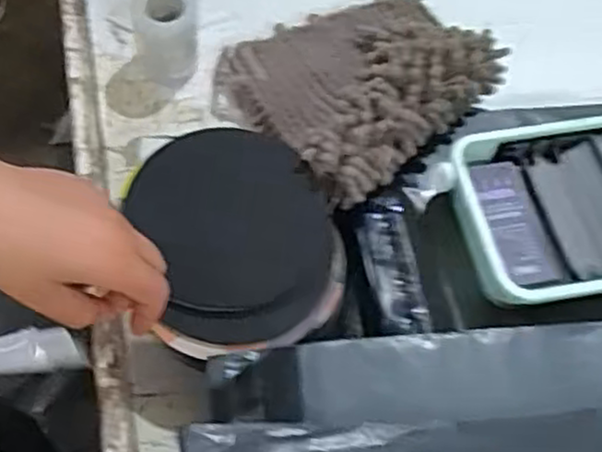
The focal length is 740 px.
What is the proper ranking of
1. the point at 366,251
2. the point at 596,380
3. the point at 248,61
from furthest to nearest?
the point at 248,61 → the point at 366,251 → the point at 596,380

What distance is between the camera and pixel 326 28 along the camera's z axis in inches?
24.20

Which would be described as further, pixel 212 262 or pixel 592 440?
pixel 212 262

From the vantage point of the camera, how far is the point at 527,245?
507mm

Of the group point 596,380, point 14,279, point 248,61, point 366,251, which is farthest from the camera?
point 248,61

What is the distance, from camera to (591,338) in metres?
0.47

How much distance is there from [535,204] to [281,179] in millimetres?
177

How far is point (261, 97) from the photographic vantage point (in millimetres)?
580

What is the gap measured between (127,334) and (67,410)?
552 mm

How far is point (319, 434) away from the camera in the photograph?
1.341ft

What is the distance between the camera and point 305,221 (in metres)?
0.47

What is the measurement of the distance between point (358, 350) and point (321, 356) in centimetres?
2.3

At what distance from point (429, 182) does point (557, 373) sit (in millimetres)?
172

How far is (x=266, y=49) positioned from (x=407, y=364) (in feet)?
0.93

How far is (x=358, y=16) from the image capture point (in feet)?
2.03

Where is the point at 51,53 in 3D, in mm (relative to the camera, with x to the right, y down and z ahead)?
(-546, -378, 1584)

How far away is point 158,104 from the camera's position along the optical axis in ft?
1.95

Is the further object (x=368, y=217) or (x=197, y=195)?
(x=368, y=217)

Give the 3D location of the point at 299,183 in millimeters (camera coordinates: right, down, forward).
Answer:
(-2, -28, 487)

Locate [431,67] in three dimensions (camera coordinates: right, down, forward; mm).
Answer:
(91, -112, 538)

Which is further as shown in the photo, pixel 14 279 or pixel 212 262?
pixel 212 262

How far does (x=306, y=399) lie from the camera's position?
0.43 meters

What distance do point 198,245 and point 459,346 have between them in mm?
171
